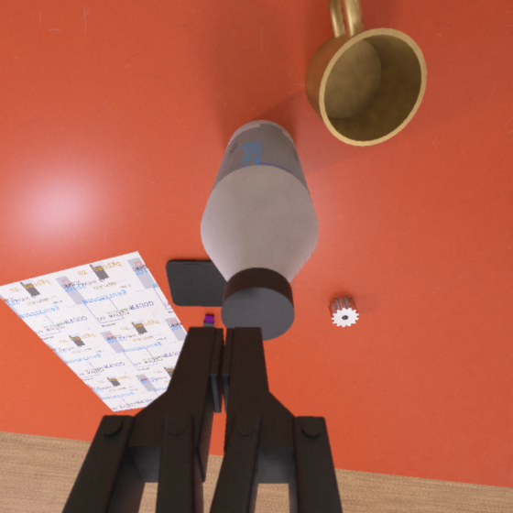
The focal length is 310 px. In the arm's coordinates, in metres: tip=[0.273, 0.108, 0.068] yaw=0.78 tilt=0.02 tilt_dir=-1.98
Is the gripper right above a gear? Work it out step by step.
Gear: pixel (343, 311)
Where the gripper would land: (231, 303)
Gap right in the image ≈ 0.112 m
Gap up in the image ≈ -0.185 m
Image right, in the arm's axes = (cos(yaw), sin(yaw)) = (cos(0.78), sin(0.78)) = (0.711, 0.703)
Image up, in the arm's axes = (-sin(yaw), cos(yaw)) = (-0.703, 0.711)
Move = gap right × image right + gap up × image up = 0.112 × (0.711, 0.703) + (-0.185) × (-0.703, 0.711) = (0.210, -0.053) m
New position = tip + move = (0.273, 0.108) + (0.210, -0.053) = (0.483, 0.055) m
Distance to move = √(0.210² + (-0.053)²) = 0.217 m
Lined up (within 0.02 m)? 0.217 ≥ 0.02, so no
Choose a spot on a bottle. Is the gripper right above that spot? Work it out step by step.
Bottle: pixel (259, 227)
Where the gripper would land: (231, 303)
Gap right in the image ≈ 0.011 m
Gap up in the image ≈ 0.013 m
Image right, in the arm's axes = (cos(yaw), sin(yaw)) = (cos(0.78), sin(0.78)) = (0.711, 0.703)
Image up, in the arm's axes = (-sin(yaw), cos(yaw)) = (-0.703, 0.711)
Move = gap right × image right + gap up × image up = 0.011 × (0.711, 0.703) + 0.013 × (-0.703, 0.711) = (-0.001, 0.017) m
New position = tip + move = (0.273, 0.108) + (-0.001, 0.017) = (0.272, 0.125) m
Distance to move = √((-0.001)² + 0.017²) = 0.017 m
Lined up (within 0.02 m)? 0.017 < 0.02, so yes
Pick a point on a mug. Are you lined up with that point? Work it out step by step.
Mug: pixel (365, 78)
Where the gripper would land: (231, 303)
Gap right in the image ≈ 0.095 m
Gap up in the image ≈ 0.061 m
Image right, in the arm's axes = (cos(yaw), sin(yaw)) = (cos(0.78), sin(0.78)) = (0.711, 0.703)
Image up, in the arm's axes = (-sin(yaw), cos(yaw)) = (-0.703, 0.711)
Move = gap right × image right + gap up × image up = 0.095 × (0.711, 0.703) + 0.061 × (-0.703, 0.711) = (0.025, 0.110) m
New position = tip + move = (0.273, 0.108) + (0.025, 0.110) = (0.298, 0.218) m
Distance to move = √(0.025² + 0.110²) = 0.113 m
Lined up (within 0.02 m)? 0.113 ≥ 0.02, so no
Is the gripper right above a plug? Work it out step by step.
Plug: pixel (209, 321)
Where the gripper would land: (231, 303)
Gap right in the image ≈ -0.057 m
Gap up in the image ≈ -0.223 m
Image right, in the arm's axes = (cos(yaw), sin(yaw)) = (cos(0.78), sin(0.78)) = (0.711, 0.703)
Image up, in the arm's axes = (-sin(yaw), cos(yaw)) = (-0.703, 0.711)
Move = gap right × image right + gap up × image up = -0.057 × (0.711, 0.703) + (-0.223) × (-0.703, 0.711) = (0.116, -0.199) m
New position = tip + move = (0.273, 0.108) + (0.116, -0.199) = (0.389, -0.091) m
Distance to move = √(0.116² + (-0.199)²) = 0.230 m
Lined up (within 0.02 m)? 0.230 ≥ 0.02, so no
